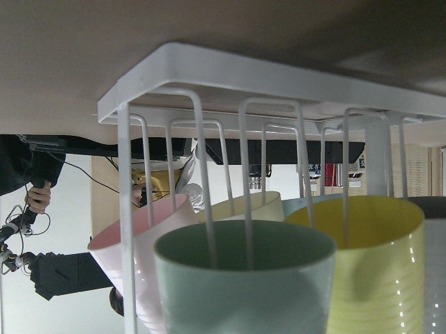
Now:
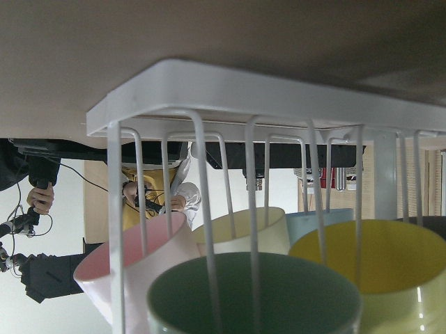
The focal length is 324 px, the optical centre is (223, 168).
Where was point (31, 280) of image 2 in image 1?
[40, 278]
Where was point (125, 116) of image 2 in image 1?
[133, 96]
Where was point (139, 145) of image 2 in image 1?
[145, 131]
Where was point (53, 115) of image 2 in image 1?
[67, 105]
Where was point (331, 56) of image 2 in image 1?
[305, 37]
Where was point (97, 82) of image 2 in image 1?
[110, 67]
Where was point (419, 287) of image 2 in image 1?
[392, 242]
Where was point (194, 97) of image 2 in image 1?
[192, 74]
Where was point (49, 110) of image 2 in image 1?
[64, 100]
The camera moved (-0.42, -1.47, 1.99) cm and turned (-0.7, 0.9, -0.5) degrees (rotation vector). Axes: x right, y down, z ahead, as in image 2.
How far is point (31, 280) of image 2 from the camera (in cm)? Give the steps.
Same point in image 1: (40, 278)
Lens distortion: small
With the camera's turn undone = (40, 278) rotated by (0.7, -0.9, 0.5) degrees = (33, 273)
Disparity in y = 273 − 280 = -7 px, too small to triangulate
Estimated depth ≈ 95.8 cm
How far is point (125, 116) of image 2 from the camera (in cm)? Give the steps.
Same point in image 1: (133, 96)
Lens distortion: small
With the camera's turn undone = (133, 96) rotated by (0.7, -0.9, 0.5) degrees = (128, 91)
Disparity in y = 91 − 116 = -25 px
Pixels from centre = 91 − 168 = -77 px
Depth = (focal length × move down − pixels from centre × move ahead) / disparity = (324 × (-1.47) − (-77) × 1.99) / (-25) = (-476.28 − (-153.23)) / (-25) = -323.05 / (-25) = 12.9 cm
